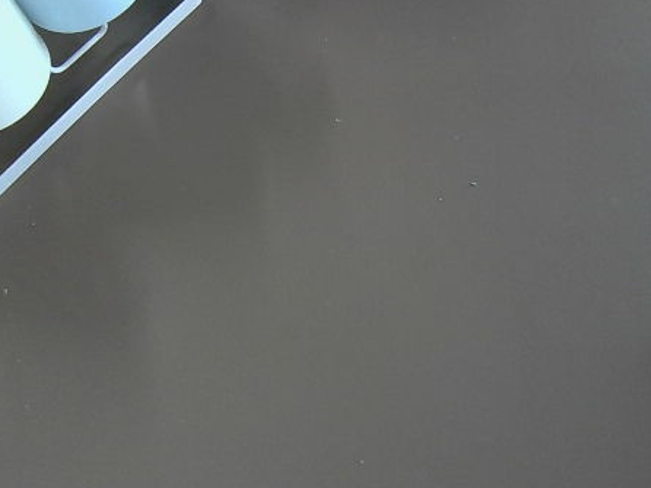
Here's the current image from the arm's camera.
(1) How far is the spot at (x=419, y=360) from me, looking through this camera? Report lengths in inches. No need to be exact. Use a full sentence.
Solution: The camera sees the spot at (x=419, y=360) at a depth of 16 inches.
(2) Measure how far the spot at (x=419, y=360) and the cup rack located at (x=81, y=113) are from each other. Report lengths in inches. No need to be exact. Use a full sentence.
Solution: The direct distance between the spot at (x=419, y=360) and the cup rack located at (x=81, y=113) works out to 10 inches.
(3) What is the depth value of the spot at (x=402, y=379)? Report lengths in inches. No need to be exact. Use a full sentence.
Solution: From the lens, the spot at (x=402, y=379) is about 16 inches away.
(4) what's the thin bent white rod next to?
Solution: It's next to the rounded pastel objects in the top-left corner.
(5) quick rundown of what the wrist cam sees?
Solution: Mostly a plain dark grey-brown surface with a few small light specks on it. The top-left corner has a straight pale bar set diagonally, with a light blue and a pale green rounded object and a thin white rod beyond it.
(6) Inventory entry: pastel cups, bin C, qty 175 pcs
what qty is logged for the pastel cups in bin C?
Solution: 175 pcs
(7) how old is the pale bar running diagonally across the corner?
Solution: Can't tell its age from a photo.
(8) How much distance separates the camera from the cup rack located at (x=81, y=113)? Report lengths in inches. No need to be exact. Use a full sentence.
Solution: The z-distance from the camera to the cup rack located at (x=81, y=113) is 16 inches.
